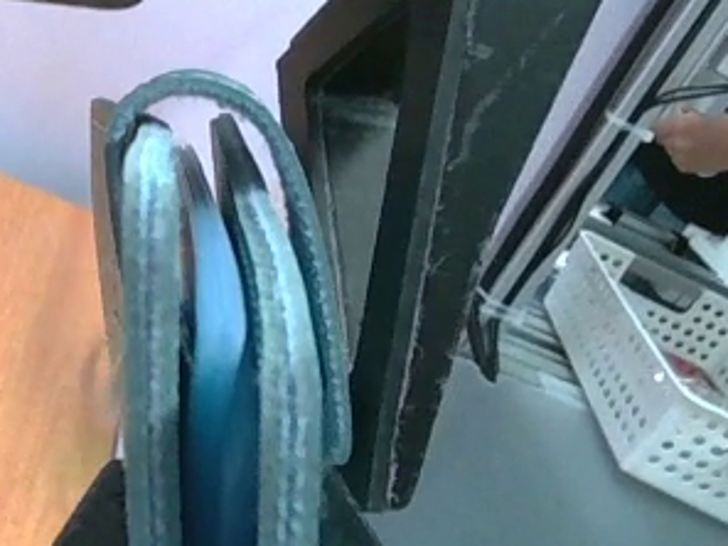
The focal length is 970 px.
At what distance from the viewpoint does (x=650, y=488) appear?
0.790 meters

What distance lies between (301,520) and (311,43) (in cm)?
9.4

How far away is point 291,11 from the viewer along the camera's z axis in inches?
27.10

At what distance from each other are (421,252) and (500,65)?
22 mm

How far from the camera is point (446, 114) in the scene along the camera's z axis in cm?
10.5

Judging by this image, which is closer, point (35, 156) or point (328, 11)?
point (328, 11)

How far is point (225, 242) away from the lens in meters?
0.082

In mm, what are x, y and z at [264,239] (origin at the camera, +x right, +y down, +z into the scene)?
(-9, -3, 82)

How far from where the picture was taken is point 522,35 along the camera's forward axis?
106mm

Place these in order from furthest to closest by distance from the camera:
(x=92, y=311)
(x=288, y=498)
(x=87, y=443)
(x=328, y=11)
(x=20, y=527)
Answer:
(x=92, y=311) → (x=87, y=443) → (x=20, y=527) → (x=328, y=11) → (x=288, y=498)

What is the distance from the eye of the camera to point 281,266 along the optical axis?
0.259ft

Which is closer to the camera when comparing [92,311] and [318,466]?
[318,466]

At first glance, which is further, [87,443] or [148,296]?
[87,443]

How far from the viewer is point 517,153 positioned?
4.31 inches

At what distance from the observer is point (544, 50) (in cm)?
10.8

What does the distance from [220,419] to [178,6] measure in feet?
2.106

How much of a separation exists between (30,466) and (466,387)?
38.6 centimetres

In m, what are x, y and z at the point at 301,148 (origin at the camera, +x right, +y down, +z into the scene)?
(-0.010, -0.019, 0.145)

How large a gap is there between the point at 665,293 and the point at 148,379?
1.042 m

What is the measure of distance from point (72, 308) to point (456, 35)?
1.718ft

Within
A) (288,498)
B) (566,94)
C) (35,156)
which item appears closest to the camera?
(288,498)

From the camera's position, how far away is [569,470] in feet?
2.453

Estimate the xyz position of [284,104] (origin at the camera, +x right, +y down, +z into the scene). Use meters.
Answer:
(-0.013, -0.027, 0.155)
